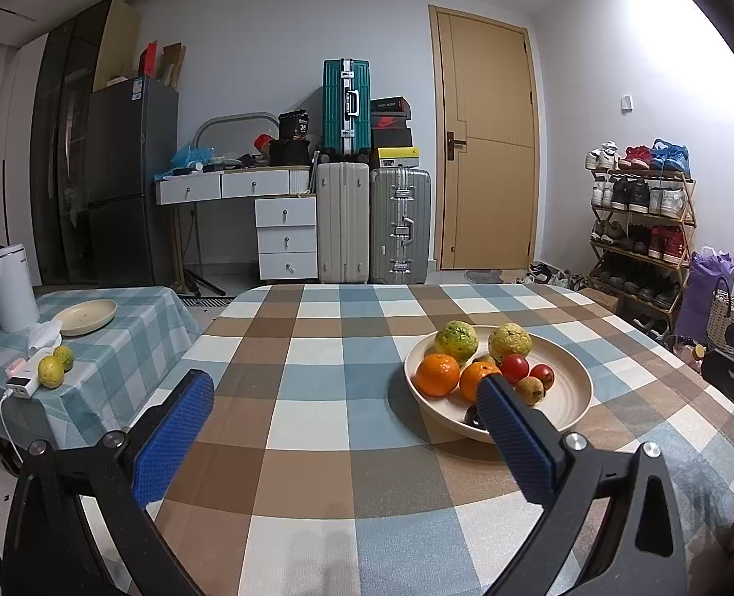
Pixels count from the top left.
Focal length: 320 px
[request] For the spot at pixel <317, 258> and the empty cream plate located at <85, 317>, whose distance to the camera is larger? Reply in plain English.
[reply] I think the spot at pixel <317, 258>.
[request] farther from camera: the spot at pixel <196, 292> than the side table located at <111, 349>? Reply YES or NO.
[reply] YES
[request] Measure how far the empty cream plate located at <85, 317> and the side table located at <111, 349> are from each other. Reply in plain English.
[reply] Roughly 0.23 m.
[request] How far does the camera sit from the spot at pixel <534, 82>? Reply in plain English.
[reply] I'd estimate 2.28 m.
